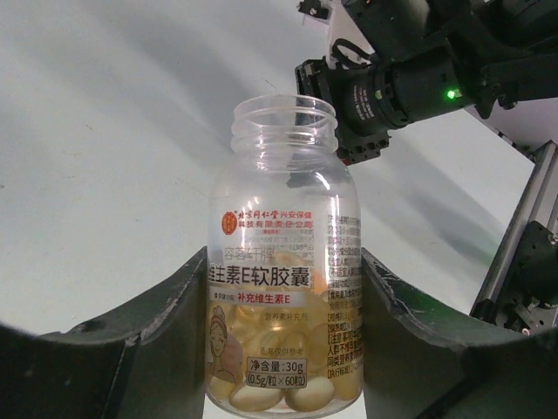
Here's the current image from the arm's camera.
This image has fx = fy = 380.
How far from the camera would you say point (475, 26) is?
22.4 centimetres.
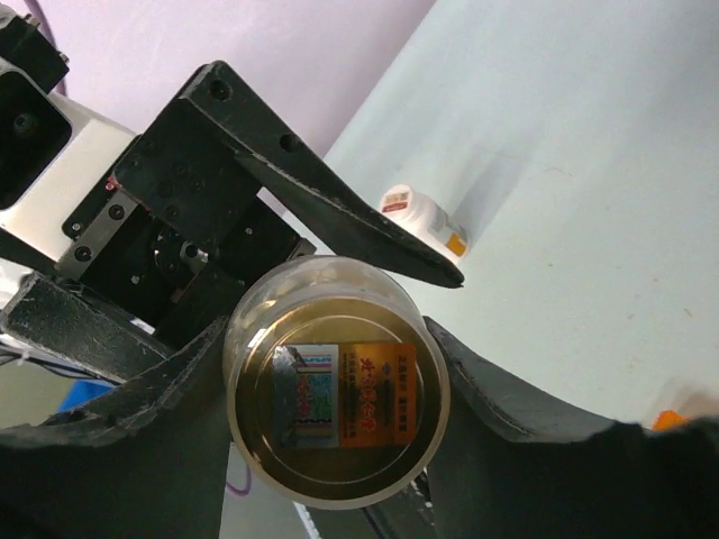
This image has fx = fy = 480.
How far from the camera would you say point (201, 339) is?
11.8 centimetres.
